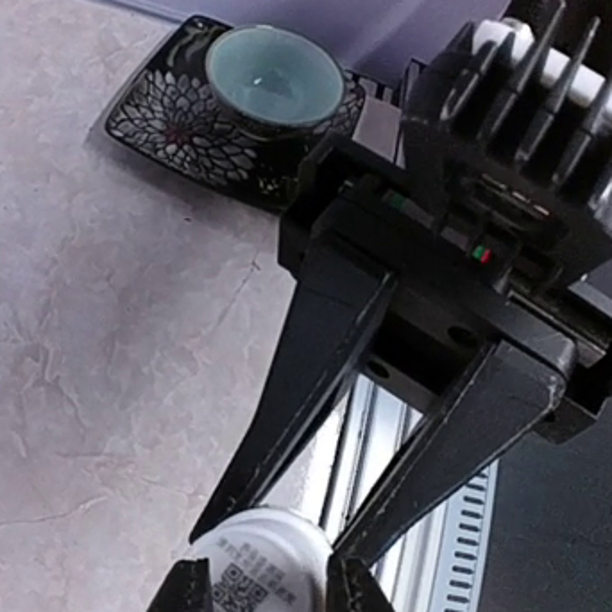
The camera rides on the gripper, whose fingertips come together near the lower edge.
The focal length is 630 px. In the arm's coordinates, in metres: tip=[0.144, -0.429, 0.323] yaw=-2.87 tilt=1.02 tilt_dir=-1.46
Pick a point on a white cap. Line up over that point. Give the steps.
White cap: pixel (265, 555)
Spot straight below the gripper: (268, 584)
Error right in the picture ≈ -0.001 m
Error up in the picture ≈ 0.005 m
Picture right, in the arm's axes = (cos(yaw), sin(yaw)) = (cos(-2.87), sin(-2.87)) = (-0.963, -0.268)
Picture up, in the arm's axes = (-sin(yaw), cos(yaw)) = (0.268, -0.963)
Move = error right × picture right + error up × picture up = -0.001 × (-0.963, -0.268) + 0.005 × (0.268, -0.963) = (0.002, -0.005) m
New position = tip + move = (0.144, -0.429) + (0.002, -0.005) = (0.146, -0.434) m
Distance to move = √(0.002² + (-0.005)²) = 0.005 m
Lined up to begin with (within 0.02 m)? 0.005 < 0.02, so yes
